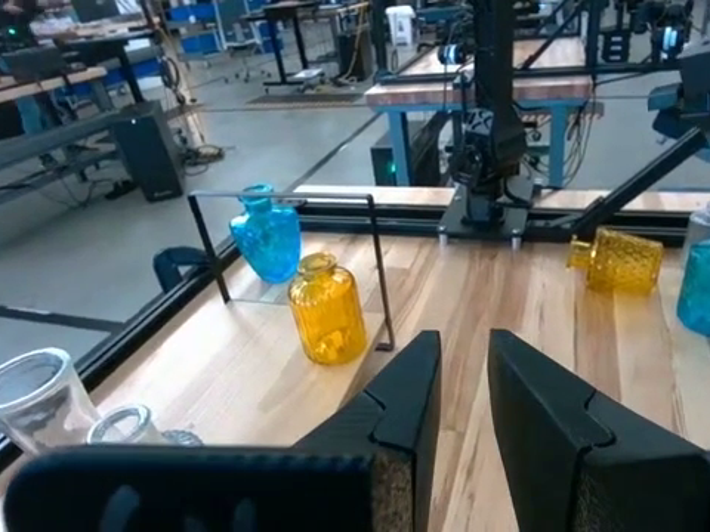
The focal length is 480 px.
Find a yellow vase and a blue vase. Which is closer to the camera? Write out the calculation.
Yellow vase: pixel (323, 288), depth ≈ 42.0 cm
Blue vase: pixel (266, 229), depth ≈ 62.2 cm
Depths: 42.0 < 62.2
Closer to the camera: yellow vase
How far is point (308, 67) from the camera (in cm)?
609.3
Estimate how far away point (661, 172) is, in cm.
59.5
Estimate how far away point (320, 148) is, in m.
3.993
